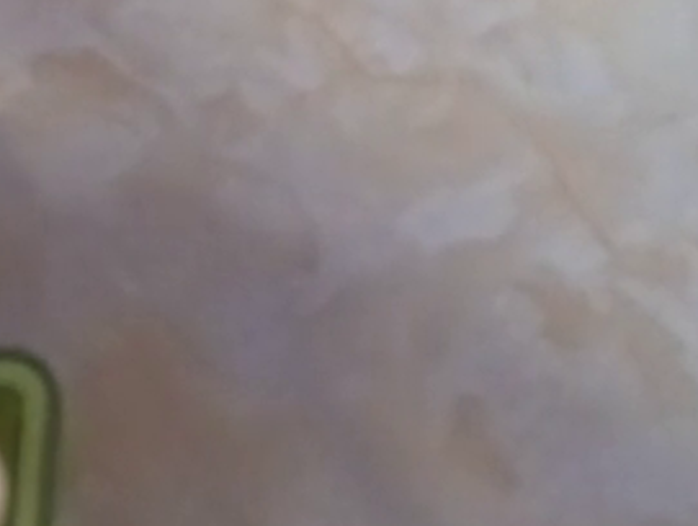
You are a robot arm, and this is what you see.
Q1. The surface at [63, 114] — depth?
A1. It's about 16.1 cm away.

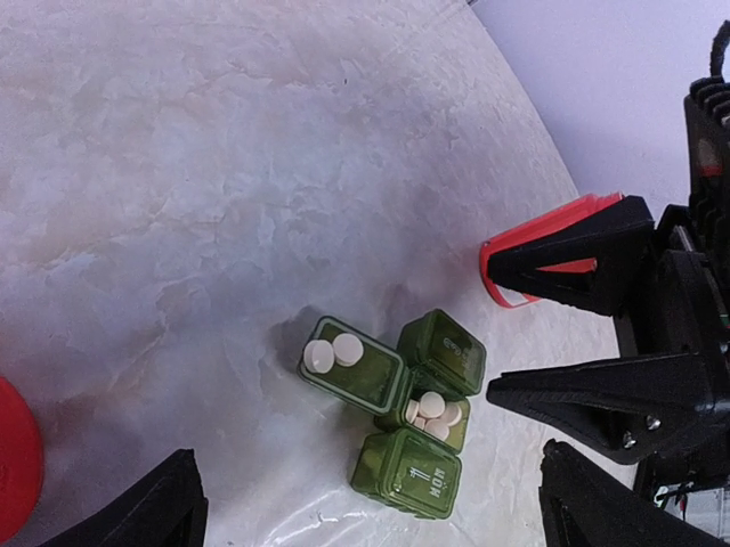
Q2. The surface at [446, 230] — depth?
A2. It's about 25.0 cm away.

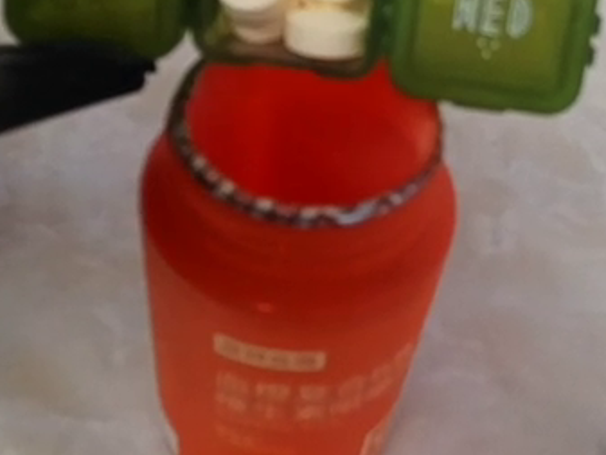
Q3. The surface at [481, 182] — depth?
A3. It's about 26.9 cm away.

